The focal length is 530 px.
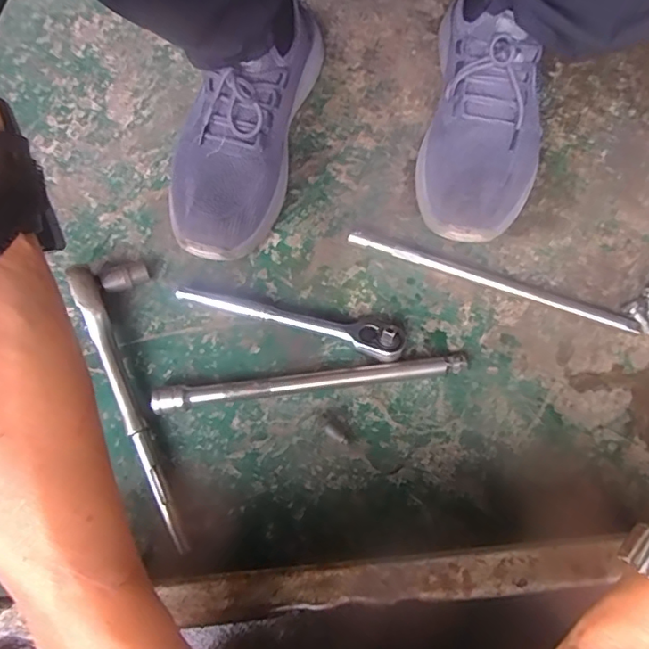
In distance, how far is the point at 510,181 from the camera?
17.45 inches

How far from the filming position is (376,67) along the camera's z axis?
20.77 inches

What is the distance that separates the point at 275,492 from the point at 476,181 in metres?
0.299

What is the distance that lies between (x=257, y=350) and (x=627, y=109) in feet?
1.368

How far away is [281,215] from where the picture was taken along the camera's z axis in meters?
0.477

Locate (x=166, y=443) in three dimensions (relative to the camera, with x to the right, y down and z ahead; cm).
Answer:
(-12.6, 9.5, 42.0)

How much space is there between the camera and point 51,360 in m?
0.191

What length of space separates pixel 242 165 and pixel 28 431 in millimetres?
303

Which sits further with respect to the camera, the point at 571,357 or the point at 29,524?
the point at 571,357

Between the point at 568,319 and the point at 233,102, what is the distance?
330 mm

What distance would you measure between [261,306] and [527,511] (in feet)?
0.858

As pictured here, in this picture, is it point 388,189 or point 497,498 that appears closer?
point 497,498

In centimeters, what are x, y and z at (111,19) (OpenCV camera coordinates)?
(-22.2, -31.8, 54.9)

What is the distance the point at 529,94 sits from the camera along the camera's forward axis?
0.446 meters

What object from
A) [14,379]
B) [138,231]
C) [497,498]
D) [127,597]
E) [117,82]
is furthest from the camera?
[117,82]

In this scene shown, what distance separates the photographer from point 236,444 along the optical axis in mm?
421

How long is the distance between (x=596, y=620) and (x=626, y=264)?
33.3 centimetres

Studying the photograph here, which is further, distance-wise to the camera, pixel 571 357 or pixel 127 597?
pixel 571 357

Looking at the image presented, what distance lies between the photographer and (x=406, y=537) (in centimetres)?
39.2

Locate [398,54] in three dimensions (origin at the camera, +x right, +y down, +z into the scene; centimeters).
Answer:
(7.4, -27.2, 53.2)

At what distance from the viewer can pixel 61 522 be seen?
7.56 inches

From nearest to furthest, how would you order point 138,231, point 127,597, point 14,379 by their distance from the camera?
1. point 14,379
2. point 127,597
3. point 138,231

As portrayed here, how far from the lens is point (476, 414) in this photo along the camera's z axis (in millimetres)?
422
